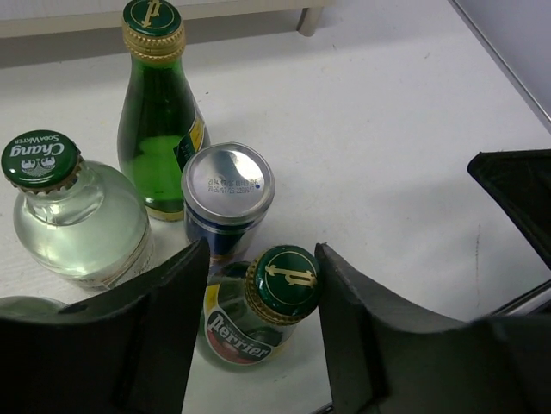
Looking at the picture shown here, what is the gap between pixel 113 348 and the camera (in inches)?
2.54

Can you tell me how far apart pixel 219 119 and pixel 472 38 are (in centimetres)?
45.4

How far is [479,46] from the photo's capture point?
0.534 meters

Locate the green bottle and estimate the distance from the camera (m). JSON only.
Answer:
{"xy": [258, 306], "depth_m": 0.116}

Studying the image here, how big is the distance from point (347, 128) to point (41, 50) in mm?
339

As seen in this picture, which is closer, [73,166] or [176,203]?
[73,166]

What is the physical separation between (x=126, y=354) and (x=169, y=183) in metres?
0.182

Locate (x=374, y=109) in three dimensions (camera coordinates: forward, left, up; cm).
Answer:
(42.2, -12.5, 12.4)

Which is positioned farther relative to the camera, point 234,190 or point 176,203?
point 176,203

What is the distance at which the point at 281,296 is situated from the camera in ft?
0.371

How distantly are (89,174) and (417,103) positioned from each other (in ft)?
1.371

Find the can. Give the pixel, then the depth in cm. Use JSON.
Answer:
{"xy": [228, 183], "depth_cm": 18.1}

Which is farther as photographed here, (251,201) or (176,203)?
(176,203)

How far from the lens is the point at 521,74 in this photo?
573 mm

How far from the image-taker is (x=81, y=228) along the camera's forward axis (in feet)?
0.550

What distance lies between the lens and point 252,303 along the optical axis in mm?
118

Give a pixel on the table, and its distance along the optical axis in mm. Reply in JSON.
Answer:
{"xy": [387, 129], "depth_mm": 413}

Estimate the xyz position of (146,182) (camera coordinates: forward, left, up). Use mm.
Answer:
(238, 90, 19)

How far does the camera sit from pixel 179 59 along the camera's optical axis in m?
0.166

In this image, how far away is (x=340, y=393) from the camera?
0.096m
